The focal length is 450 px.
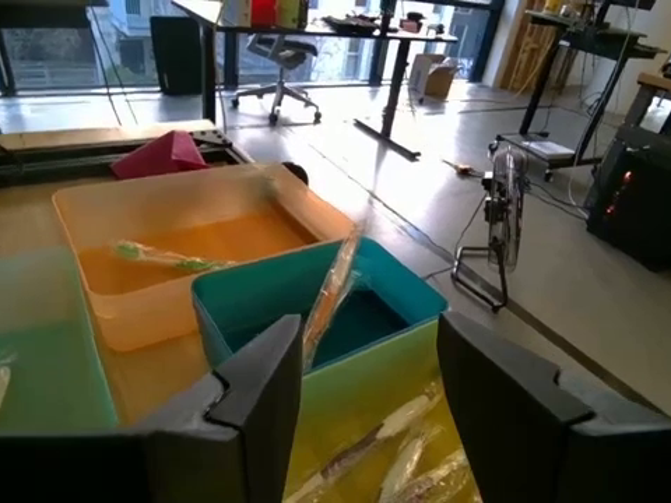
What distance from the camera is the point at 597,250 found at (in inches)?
96.88

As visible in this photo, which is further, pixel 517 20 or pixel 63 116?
pixel 517 20

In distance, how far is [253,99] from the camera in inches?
148.91

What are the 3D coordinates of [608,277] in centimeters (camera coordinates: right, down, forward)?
(135.7, 12.9, 223.8)

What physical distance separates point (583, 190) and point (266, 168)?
10.390 feet

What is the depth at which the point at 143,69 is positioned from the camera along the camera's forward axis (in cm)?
349.7

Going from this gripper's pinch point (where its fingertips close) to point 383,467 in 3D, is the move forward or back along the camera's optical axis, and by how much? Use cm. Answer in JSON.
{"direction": "forward", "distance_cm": 20.3}

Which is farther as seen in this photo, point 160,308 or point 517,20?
point 517,20

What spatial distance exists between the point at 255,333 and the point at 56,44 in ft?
12.187

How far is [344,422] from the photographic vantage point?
33.8 cm

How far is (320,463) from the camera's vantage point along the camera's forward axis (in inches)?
12.29

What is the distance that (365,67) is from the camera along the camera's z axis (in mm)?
4464

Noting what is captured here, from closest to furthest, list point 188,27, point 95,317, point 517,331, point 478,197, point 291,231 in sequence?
point 95,317, point 291,231, point 517,331, point 478,197, point 188,27

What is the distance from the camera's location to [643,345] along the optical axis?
182.8 centimetres

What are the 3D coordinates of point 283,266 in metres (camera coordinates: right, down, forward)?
(-0.047, 0.013, 0.407)

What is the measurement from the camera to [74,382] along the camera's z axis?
13.32 inches

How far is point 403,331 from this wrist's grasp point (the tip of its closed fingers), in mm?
238

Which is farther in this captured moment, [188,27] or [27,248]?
[188,27]

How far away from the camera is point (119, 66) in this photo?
3419 mm

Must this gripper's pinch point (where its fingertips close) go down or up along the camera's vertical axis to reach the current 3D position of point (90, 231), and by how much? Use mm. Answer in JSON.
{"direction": "up", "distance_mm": 39}

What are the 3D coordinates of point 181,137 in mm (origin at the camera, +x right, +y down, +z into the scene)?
(-205, -151, 600)

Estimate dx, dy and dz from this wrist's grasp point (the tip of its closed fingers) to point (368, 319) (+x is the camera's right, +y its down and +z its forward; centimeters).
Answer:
(2.1, 4.7, 32.7)

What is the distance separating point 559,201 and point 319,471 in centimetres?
306.2

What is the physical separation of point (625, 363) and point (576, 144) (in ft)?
7.730

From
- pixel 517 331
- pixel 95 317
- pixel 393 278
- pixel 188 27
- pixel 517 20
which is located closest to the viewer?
pixel 95 317

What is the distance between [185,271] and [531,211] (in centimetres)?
266.8

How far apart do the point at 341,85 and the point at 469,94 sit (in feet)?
5.009
